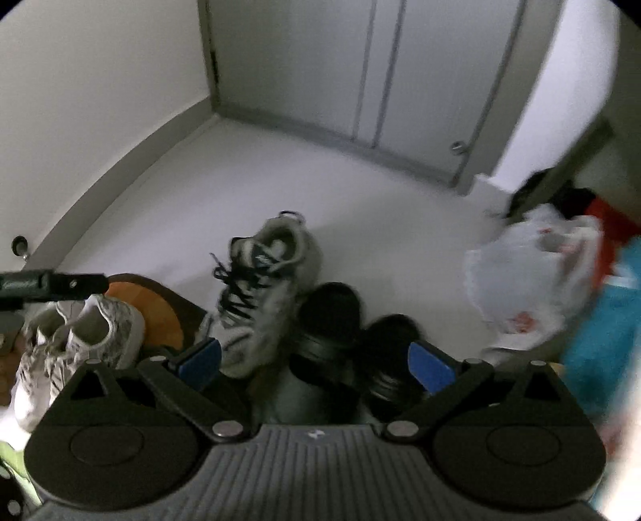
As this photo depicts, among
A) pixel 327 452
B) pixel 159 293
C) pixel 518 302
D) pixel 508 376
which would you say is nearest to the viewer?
pixel 327 452

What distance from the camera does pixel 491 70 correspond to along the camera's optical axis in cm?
40.1

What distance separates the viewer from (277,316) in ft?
1.332

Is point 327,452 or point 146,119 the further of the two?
point 146,119

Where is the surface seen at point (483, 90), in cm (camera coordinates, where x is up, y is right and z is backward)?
(34.9, 31.2, -44.5)

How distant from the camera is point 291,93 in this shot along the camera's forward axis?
2.154ft

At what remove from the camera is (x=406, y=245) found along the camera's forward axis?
59.6 centimetres

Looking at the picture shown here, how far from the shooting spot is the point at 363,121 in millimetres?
643

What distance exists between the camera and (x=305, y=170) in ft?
2.286

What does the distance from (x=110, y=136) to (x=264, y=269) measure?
636 millimetres

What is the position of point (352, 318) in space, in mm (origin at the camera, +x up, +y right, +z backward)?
(-73, 40, -425)

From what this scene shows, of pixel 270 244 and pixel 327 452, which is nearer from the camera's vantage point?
pixel 327 452

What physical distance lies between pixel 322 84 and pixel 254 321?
553 mm

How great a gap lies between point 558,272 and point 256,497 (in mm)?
432

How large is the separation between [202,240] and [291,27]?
513 millimetres

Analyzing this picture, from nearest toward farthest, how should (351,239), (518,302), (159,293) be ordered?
1. (518,302)
2. (159,293)
3. (351,239)

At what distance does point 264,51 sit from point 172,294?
594 mm

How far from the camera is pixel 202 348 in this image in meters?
0.108

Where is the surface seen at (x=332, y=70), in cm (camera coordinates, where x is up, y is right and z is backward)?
(44.4, 1.7, -56.2)

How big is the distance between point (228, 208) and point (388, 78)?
44.7 centimetres

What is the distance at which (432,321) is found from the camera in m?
0.508

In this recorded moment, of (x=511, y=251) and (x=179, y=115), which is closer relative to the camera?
(x=511, y=251)

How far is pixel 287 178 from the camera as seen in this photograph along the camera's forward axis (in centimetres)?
67.7
